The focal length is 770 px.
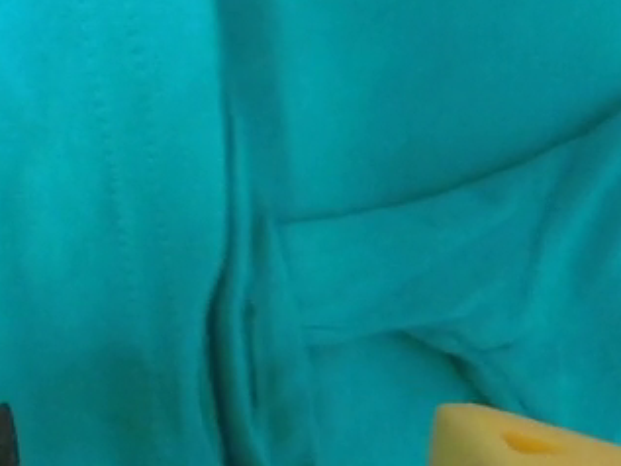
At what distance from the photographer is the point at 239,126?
0.146 meters

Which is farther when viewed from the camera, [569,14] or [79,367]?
[569,14]

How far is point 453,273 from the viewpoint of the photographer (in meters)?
0.165

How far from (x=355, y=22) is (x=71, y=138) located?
6.6cm

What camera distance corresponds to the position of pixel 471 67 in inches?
6.92

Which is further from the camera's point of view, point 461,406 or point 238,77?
point 238,77

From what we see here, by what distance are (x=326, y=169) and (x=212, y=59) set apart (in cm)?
3.9

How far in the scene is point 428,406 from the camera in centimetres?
17.4

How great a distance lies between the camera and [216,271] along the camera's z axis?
0.139m

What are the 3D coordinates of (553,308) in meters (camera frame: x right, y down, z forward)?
(0.054, 0.016, 0.183)

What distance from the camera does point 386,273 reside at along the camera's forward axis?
158 millimetres

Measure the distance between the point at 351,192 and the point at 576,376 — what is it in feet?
0.236

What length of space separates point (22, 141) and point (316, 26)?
0.064 metres

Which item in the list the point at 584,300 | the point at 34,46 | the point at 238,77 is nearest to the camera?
the point at 34,46

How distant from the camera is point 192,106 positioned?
13.3 centimetres

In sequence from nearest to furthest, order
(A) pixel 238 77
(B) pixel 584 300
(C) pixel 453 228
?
(A) pixel 238 77 < (C) pixel 453 228 < (B) pixel 584 300

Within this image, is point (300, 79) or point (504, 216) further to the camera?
point (504, 216)

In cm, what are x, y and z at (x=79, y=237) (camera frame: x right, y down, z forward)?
(-3.9, 0.1, 12.6)

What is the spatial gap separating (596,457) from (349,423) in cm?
8.7

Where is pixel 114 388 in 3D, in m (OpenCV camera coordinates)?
(-0.035, 0.027, 0.136)

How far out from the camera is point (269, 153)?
0.154 m

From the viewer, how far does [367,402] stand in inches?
6.55

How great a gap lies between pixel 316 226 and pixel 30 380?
2.36 inches
